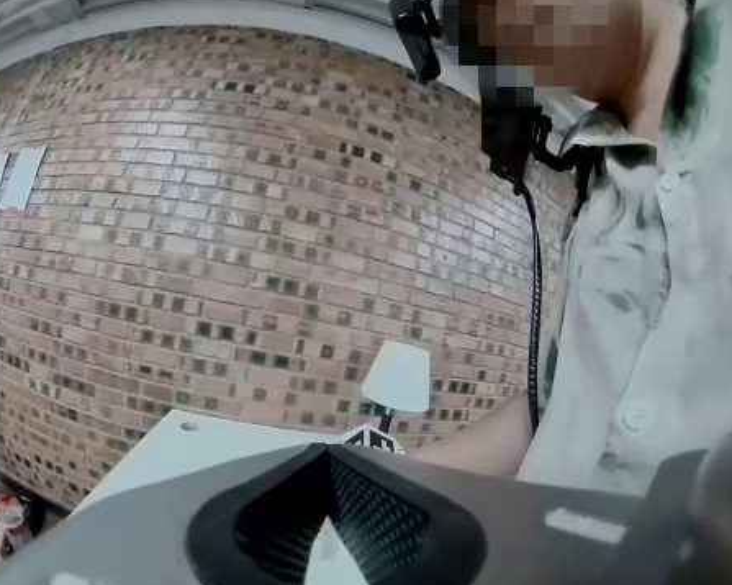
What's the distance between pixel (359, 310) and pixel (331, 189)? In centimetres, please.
Roughly 41.3 centimetres.
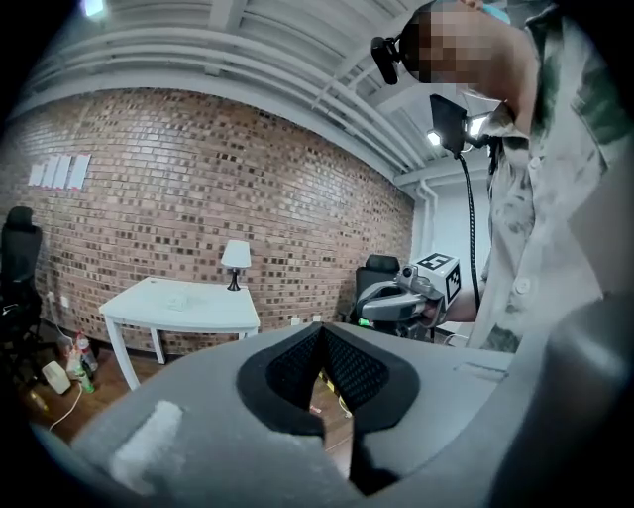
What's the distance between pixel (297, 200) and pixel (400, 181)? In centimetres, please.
Roughly 174.6 centimetres.
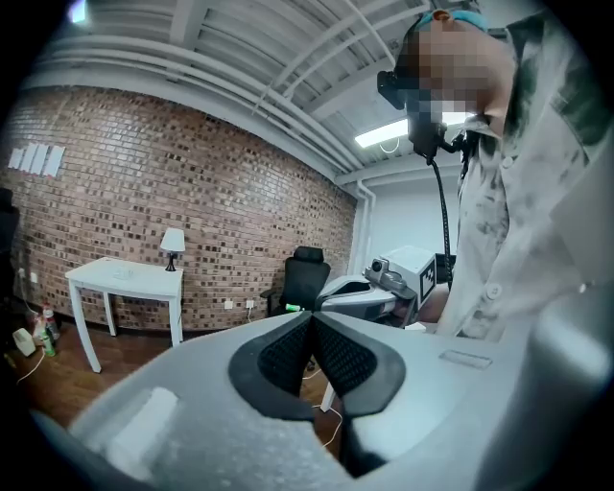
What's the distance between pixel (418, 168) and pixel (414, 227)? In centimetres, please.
Roughly 88.7 centimetres.
